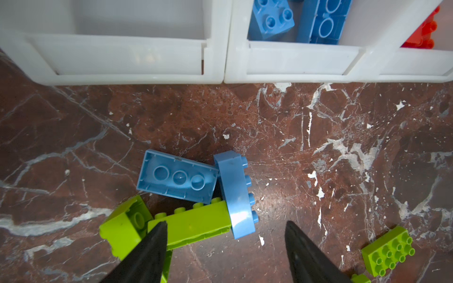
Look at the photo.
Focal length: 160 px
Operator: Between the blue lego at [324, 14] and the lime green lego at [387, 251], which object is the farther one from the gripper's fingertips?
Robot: The lime green lego.
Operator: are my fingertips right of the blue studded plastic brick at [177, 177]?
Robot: Yes.
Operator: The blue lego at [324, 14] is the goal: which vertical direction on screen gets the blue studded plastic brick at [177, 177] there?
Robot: Up.
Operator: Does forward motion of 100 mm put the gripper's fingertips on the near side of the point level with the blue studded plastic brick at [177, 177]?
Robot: No.
